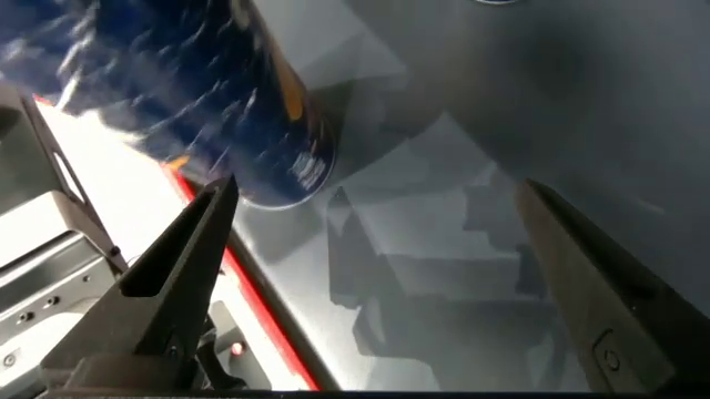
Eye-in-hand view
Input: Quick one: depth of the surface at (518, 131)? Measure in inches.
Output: 8.6 in.
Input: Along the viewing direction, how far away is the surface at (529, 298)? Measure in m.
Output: 0.196 m.
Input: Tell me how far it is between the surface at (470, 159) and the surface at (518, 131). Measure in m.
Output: 0.034 m.
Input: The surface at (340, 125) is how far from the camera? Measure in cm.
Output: 23.1 cm.
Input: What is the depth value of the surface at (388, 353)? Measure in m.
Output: 0.196 m.
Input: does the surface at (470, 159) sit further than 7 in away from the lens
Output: Yes.
